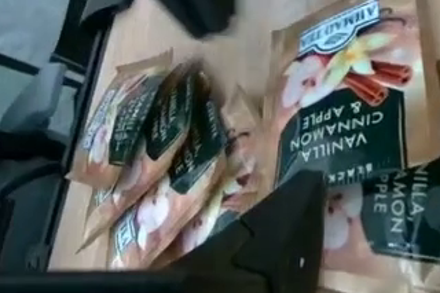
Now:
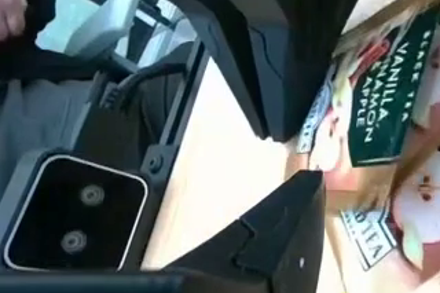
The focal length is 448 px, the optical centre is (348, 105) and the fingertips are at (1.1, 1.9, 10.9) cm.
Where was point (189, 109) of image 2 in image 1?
[62, 206]
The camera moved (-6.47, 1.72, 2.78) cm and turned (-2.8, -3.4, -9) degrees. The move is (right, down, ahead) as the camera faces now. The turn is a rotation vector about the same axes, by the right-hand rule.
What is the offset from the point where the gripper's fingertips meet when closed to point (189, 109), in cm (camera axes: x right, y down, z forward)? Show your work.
In image 1: (62, 206)
Lens distortion: small
With the camera's turn undone = (62, 206) rotated by (2.8, 3.4, 9) degrees = (90, 138)
Shift in x = 90 - 189 = -99 px
Pixels from centre = 90 - 348 = -258 px
Depth = (focal length · move right - pixels from centre · move ahead) / shift = (448 · (-6.47) - (-258) · 2.78) / (-99) = (-2898.56 - (-717.24)) / (-99) = -2181.32 / (-99) = 22.0 cm
Right of the camera = (x - centre x) · depth / focal length = (189 - 348) · 22.0 / 448 = -7.8 cm
Down from the camera = (y - centre y) · depth / focal length = (109 - 105) · 22.0 / 448 = 0.2 cm
Offset = (right, down, depth) - fingertips = (-7.8, 0.2, 22.0) - (1.1, 1.9, 10.9) = (-8.9, -1.7, 11.1) cm
Between the fingers? no
